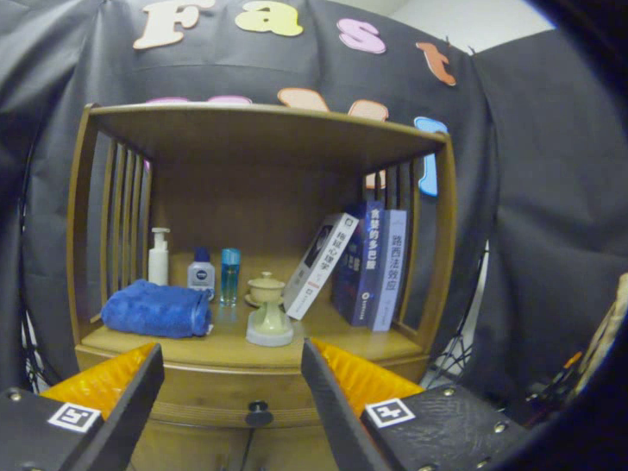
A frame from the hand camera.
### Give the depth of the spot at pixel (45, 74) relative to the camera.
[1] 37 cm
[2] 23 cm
1

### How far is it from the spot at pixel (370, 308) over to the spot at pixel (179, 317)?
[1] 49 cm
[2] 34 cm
2

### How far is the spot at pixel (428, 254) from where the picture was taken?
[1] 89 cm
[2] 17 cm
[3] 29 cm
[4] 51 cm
1

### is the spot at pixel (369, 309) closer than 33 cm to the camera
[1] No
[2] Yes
1

